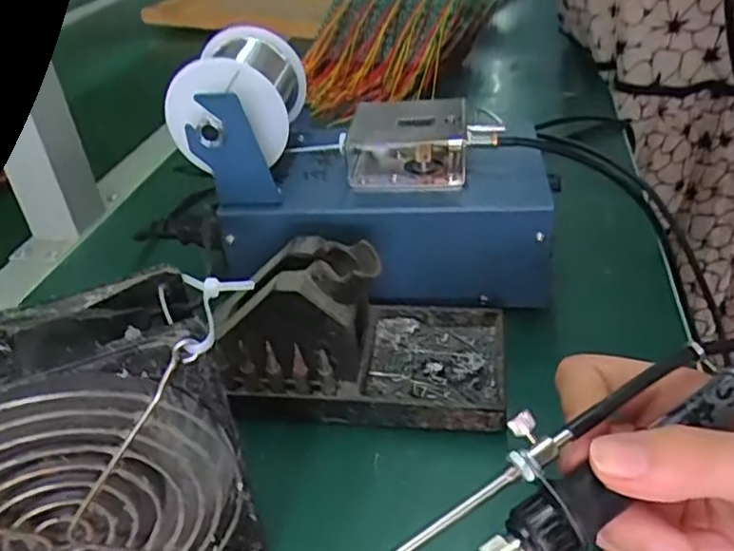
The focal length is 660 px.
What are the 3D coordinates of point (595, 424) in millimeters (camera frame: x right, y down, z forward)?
(70, 45, 203)

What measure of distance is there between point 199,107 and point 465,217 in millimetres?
145

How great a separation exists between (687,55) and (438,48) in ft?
0.781

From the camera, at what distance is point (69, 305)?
0.206 meters

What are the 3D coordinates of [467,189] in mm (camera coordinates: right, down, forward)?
(55, -47, 361)

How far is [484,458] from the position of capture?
0.298 meters

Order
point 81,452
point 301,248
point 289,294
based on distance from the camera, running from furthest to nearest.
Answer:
point 301,248, point 289,294, point 81,452

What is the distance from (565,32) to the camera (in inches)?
30.61

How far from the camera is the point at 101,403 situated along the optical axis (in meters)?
0.188

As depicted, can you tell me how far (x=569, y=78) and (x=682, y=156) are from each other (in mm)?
135

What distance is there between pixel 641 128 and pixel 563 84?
91 millimetres

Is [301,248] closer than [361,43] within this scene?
Yes

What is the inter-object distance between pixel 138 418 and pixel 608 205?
0.343 metres

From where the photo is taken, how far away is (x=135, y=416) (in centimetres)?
19.5

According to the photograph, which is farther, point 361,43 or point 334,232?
point 361,43

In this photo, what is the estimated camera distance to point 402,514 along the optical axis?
0.938ft

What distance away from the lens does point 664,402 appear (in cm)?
22.0

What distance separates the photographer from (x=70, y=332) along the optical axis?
202 mm

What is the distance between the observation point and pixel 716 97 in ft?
2.022

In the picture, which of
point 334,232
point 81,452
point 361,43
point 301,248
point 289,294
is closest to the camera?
point 81,452

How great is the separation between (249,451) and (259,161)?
0.146m

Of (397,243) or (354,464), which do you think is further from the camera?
(397,243)

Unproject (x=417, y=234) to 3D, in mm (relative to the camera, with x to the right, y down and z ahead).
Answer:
(27, -22, 350)
